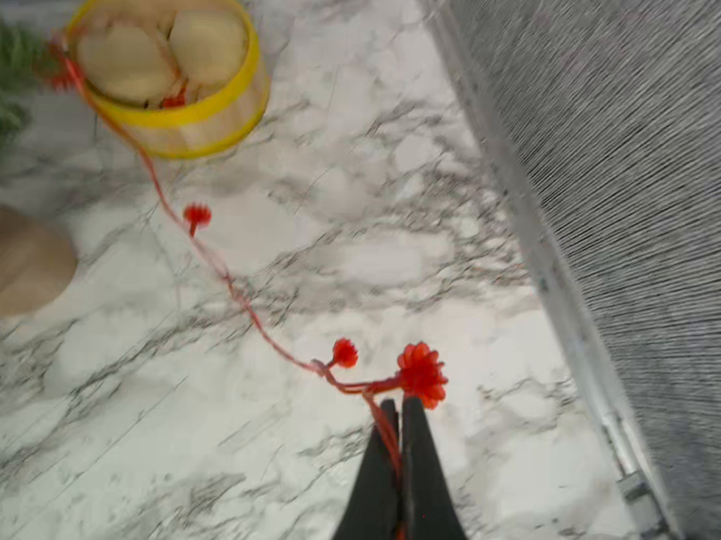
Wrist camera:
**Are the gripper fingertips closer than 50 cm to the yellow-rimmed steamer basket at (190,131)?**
Yes

